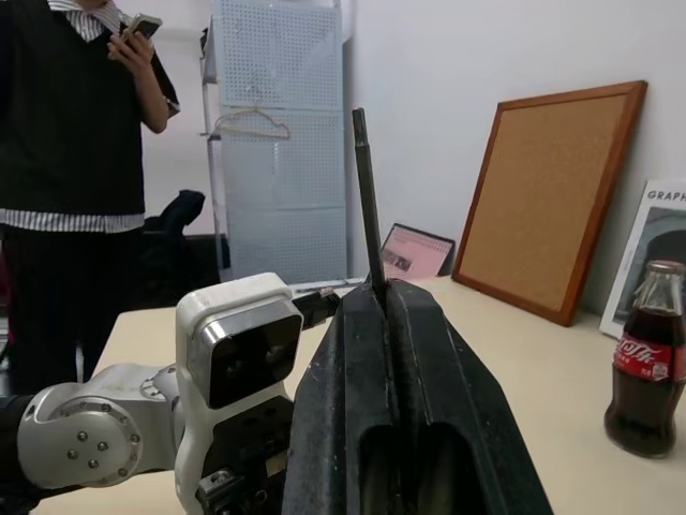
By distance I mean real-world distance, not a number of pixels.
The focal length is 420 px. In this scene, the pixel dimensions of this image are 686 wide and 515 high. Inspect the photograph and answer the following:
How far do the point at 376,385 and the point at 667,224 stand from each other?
67.2cm

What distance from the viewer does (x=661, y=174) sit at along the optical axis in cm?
60.9

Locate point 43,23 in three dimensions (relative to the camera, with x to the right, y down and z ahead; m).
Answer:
(-0.658, -0.525, 0.926)

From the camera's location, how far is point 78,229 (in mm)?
1024

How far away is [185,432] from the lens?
18.3cm

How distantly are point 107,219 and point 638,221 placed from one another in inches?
43.80

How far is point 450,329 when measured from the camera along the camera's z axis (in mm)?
75

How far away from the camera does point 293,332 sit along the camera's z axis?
17.2 centimetres

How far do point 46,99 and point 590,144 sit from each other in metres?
1.117

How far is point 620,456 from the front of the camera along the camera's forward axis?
1.247ft

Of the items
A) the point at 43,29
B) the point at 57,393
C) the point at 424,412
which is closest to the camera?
the point at 424,412

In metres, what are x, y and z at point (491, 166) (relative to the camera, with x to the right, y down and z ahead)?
(0.312, -0.188, 0.863)

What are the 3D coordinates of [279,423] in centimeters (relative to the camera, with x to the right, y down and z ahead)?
(-2.7, 7.3, 18.7)

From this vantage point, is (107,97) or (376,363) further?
(107,97)

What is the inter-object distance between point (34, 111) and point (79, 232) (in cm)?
28.9

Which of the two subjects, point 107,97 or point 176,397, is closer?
point 176,397

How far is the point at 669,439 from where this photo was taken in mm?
356

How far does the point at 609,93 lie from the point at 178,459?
76.6 cm

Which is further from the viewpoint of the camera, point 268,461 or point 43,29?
point 43,29

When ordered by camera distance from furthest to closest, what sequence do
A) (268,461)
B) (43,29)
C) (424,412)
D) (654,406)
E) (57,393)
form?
1. (43,29)
2. (654,406)
3. (57,393)
4. (268,461)
5. (424,412)

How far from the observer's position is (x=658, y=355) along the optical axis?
34.6 centimetres

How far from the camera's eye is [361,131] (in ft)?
0.370

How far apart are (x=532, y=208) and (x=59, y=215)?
3.421 feet
